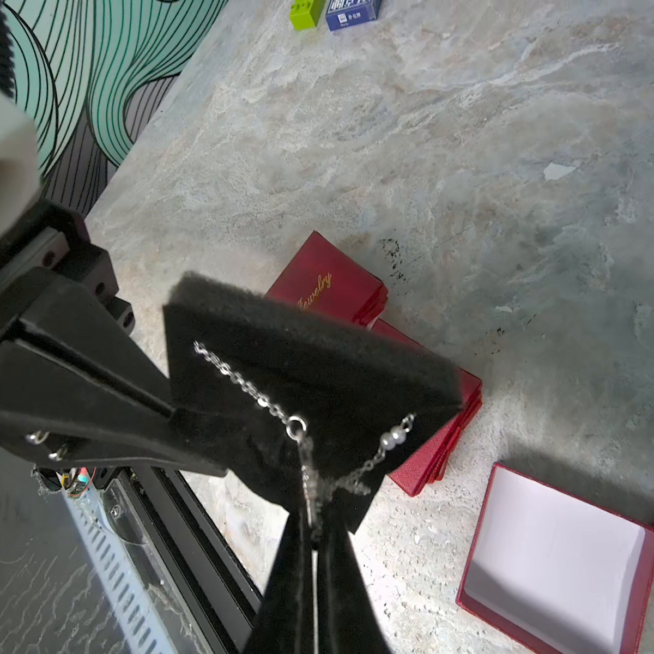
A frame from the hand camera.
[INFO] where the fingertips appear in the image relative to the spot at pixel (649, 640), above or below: Above.
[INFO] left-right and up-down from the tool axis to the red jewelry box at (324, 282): Right by 1.0 cm, down by 2.1 cm.
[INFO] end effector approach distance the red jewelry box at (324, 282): 22.7 cm.
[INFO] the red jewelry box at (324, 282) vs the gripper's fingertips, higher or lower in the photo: Higher.
